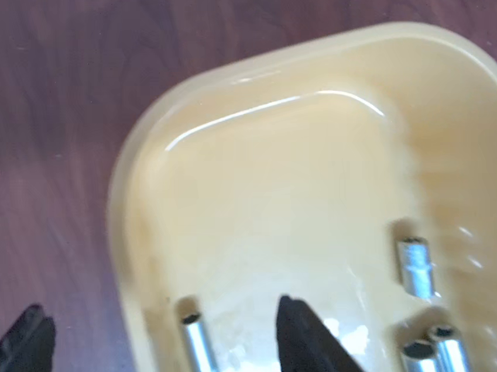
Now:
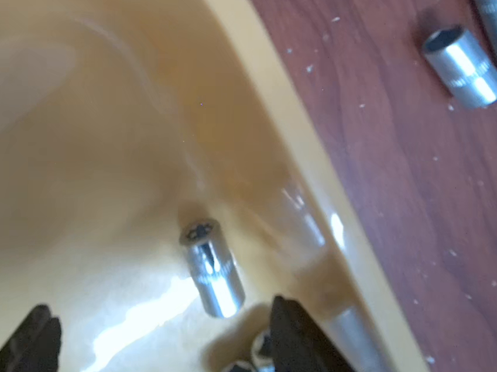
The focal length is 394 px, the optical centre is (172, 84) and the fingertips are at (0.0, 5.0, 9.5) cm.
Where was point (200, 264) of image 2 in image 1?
[411, 257]
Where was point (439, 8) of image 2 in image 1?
out of view
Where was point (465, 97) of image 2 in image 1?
out of view
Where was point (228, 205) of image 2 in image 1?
[439, 232]
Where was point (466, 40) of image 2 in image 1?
out of view
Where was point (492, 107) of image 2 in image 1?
out of view
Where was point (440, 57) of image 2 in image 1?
out of view
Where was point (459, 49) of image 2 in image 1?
out of view
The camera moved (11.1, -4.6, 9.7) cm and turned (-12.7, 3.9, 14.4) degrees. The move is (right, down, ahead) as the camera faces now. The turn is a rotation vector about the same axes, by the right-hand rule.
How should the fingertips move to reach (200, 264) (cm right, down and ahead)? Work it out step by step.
Match in image 1: (411, 257)
Lens distortion: small
With the camera's turn undone = (411, 257) rotated by (12.7, -3.9, -14.4) degrees = (386, 103)
Parallax in x = 386 − 200 = 186 px
Pixels from centre = 386 − 172 = 214 px
Depth = (focal length × move right − pixels from centre × move ahead) ÷ parallax = (394 × 11.1 − 214 × 9.7) ÷ 186 = (4373.4 − 2075.8) ÷ 186 = 2297.6 ÷ 186 = 12.4 cm
Right of the camera ≈ 0.9 cm
Down from the camera ≈ 5.3 cm
Offset = (right, down, depth) − fingertips = (0.9, 5.3, 12.4) − (0.0, 5.0, 9.5) = (0.9, 0.3, 2.9) cm
Between the fingers? no
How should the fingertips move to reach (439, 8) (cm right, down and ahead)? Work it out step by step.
Match in image 1: out of view, so can't triangulate
Depth by eye ≈ 13.7 cm
Right of the camera = (x − centre x) × depth ÷ focal length = (439 − 172) × 13.7 ÷ 394 = 9.3 cm
Down from the camera = (y − centre y) × depth ÷ focal length = (8 − 84) × 13.7 ÷ 394 = -2.6 cm
Offset = (right, down, depth) − fingertips = (9.3, -2.6, 13.7) − (0.0, 5.0, 9.5) = (9.3, -7.6, 4.2) cm
Between the fingers? no
